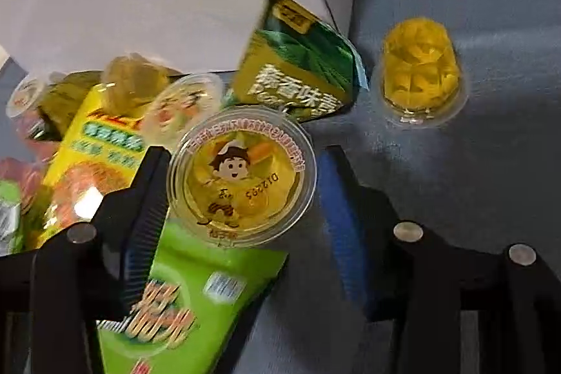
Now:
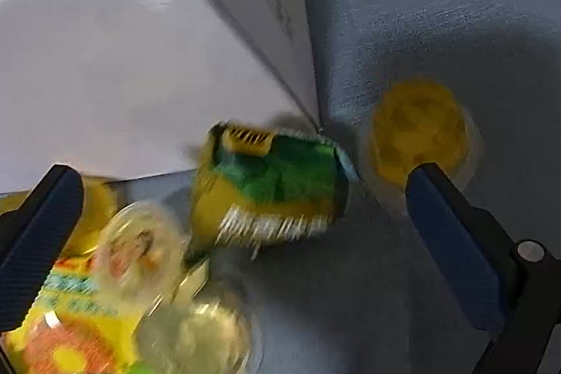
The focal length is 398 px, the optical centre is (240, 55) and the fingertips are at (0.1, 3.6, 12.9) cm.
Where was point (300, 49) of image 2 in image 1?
out of view
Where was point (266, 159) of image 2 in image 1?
[301, 37]
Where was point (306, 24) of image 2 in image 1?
out of view
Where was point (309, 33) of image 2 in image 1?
out of view
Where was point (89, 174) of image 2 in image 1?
[153, 62]
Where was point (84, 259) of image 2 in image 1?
[135, 119]
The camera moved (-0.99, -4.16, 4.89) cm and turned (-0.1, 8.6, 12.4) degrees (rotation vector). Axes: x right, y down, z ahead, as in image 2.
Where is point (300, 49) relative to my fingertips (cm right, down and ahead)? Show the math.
Match in image 1: out of view, so can't triangulate
Depth: about 16.4 cm
Right of the camera = (x - centre x) * depth / focal length = (300 - 240) * 16.4 / 398 = 2.5 cm
Down from the camera = (y - centre y) * depth / focal length = (49 - 55) * 16.4 / 398 = -0.2 cm
From the fingertips = (right, down, depth) - fingertips = (2.5, -0.2, 16.4) - (0.1, 3.6, 12.9) = (2.4, -3.8, 3.5) cm
Would the fingertips close on that exact spot? no
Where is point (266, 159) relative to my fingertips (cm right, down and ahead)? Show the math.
Match in image 1: (301, 37)
Lens distortion: small
With the camera's turn undone = (301, 37) rotated by (0.1, -8.6, -12.4) degrees = (236, 30)
Disparity in y = 30 - 159 = -129 px
Pixels from centre = 30 - 55 = -25 px
Depth = (focal length * move down - pixels from centre * move ahead) / disparity = (398 * (-4.16) - (-25) * 4.89) / (-129) = (-1655.68 - (-122.25)) / (-129) = -1533.43 / (-129) = 11.9 cm
Right of the camera = (x - centre x) * depth / focal length = (266 - 240) * 11.9 / 398 = 0.8 cm
Down from the camera = (y - centre y) * depth / focal length = (159 - 55) * 11.9 / 398 = 3.1 cm
From the fingertips = (right, down, depth) - fingertips = (0.8, 3.1, 11.9) - (0.1, 3.6, 12.9) = (0.7, -0.5, -1.0) cm
Would the fingertips close on that exact spot? yes
